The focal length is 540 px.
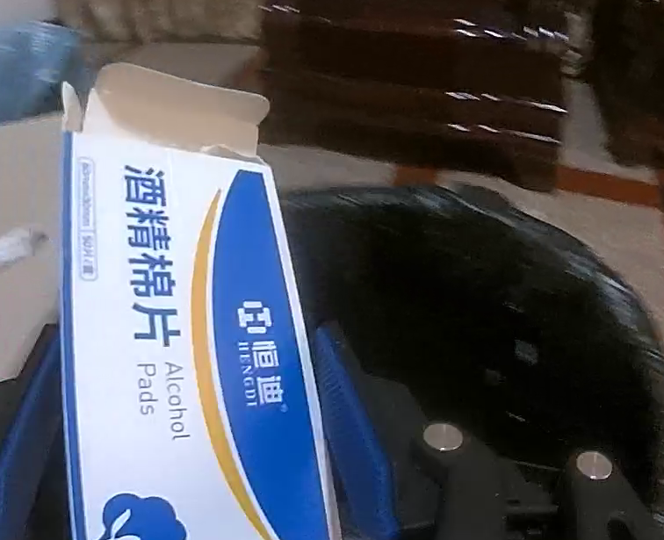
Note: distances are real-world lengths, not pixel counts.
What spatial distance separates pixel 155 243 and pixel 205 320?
2.2 cm

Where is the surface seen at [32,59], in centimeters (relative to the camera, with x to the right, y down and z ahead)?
(-58.6, -41.8, 89.4)

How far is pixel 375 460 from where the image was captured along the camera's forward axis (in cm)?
8.8

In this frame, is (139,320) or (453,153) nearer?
(139,320)

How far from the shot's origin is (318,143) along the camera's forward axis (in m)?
1.453

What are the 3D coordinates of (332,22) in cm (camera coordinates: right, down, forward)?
(2.2, -57.6, 118.3)

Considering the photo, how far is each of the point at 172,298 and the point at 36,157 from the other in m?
0.455

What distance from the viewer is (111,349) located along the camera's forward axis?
4.33 inches

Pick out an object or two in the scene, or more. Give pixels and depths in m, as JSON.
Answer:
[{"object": "opened alcohol pad box", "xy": [182, 352], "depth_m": 0.119}]

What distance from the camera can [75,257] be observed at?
112 millimetres

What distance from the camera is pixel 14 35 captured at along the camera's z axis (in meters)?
0.865

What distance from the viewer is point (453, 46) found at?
1.121m

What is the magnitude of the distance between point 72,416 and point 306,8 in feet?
4.330

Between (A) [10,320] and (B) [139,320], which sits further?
(A) [10,320]

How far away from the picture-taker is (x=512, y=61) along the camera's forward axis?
1096 millimetres

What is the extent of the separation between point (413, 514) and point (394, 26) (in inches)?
48.32

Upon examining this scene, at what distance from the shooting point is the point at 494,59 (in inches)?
43.55

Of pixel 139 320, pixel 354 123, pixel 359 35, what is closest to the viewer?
pixel 139 320
